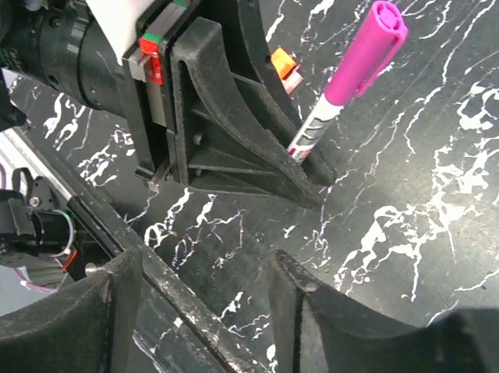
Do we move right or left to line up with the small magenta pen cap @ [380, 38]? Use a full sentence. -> To bring the tool in line with the small magenta pen cap @ [380, 38], nudge it right.
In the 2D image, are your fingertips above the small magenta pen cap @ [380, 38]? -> No.
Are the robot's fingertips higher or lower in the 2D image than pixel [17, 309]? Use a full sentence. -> In the 2D image, the robot's fingertips appear higher than pixel [17, 309].
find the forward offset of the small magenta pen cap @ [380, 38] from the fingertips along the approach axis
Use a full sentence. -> For the fingertips to be even with the small magenta pen cap @ [380, 38], the arm must advance 1.5 in.
